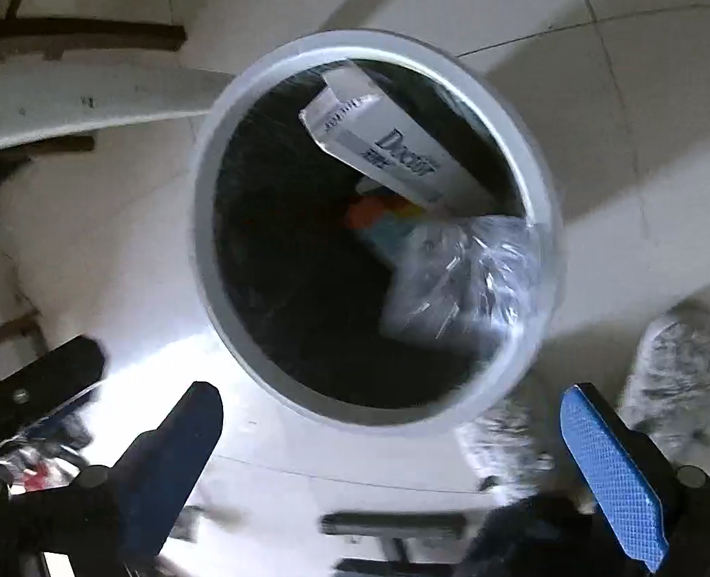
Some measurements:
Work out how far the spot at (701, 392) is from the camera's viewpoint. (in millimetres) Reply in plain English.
Around 352 mm.
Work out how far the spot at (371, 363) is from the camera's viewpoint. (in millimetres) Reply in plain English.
Around 338 mm.
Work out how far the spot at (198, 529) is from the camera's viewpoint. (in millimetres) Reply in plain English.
Around 1099 mm.
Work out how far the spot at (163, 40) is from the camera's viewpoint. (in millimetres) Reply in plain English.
Around 581 mm.
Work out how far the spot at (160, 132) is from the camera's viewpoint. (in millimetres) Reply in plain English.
Around 653 mm.
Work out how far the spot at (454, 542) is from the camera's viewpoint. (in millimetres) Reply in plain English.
Around 614 mm.
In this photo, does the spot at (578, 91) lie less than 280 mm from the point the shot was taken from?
No
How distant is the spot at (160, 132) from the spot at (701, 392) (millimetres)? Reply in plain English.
Around 882 mm.
